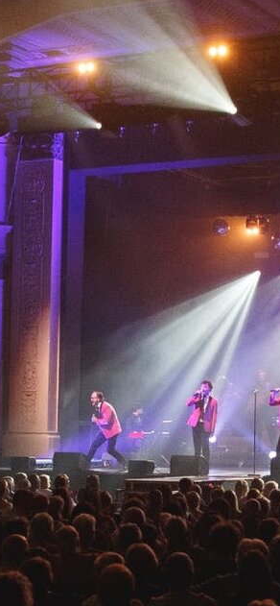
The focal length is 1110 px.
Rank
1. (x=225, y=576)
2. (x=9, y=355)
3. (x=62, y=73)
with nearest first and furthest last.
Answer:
1. (x=225, y=576)
2. (x=62, y=73)
3. (x=9, y=355)

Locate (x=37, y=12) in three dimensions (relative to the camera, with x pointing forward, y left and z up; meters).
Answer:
(14.12, 1.30, 3.69)

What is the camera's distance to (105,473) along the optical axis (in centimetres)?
1777

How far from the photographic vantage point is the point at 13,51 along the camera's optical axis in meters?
17.3

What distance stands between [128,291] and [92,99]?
250 inches

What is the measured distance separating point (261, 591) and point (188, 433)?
20.6 m

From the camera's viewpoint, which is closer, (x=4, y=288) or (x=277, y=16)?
(x=277, y=16)

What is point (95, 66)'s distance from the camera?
17.5 metres

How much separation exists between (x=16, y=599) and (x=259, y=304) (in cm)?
2319

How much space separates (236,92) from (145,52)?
1563 mm

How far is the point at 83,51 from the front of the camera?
17188mm

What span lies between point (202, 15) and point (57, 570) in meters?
10.6

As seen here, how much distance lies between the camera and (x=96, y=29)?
16046 mm

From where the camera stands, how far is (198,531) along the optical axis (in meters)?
8.07

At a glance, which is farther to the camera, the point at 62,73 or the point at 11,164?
the point at 11,164

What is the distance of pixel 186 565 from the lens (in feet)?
17.5

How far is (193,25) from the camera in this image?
51.9ft

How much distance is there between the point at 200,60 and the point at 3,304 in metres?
7.11

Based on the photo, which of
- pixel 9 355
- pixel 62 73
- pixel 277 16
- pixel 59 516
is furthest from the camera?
pixel 9 355

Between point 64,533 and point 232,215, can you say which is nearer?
point 64,533

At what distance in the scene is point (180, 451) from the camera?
2523 cm

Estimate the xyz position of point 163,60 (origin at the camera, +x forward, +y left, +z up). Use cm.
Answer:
(1699, -36, 369)

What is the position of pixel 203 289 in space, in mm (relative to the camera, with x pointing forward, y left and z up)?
(26234, -1512, 318)
